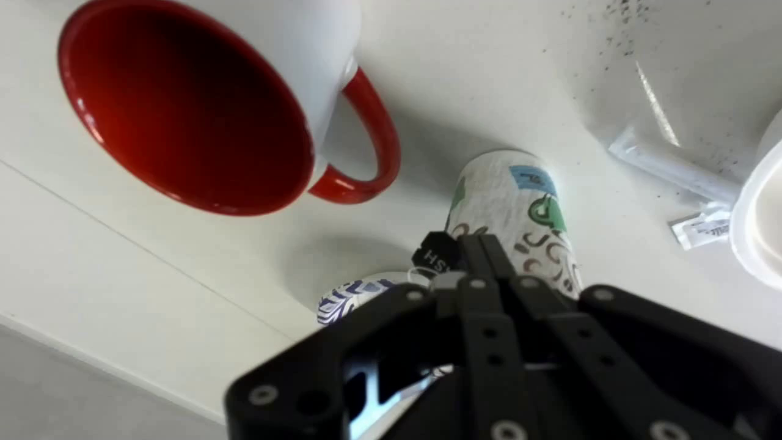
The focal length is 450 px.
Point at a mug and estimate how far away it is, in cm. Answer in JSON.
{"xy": [204, 80], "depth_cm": 19.9}
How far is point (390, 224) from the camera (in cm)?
33.3
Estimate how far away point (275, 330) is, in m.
0.494
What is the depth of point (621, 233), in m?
0.297
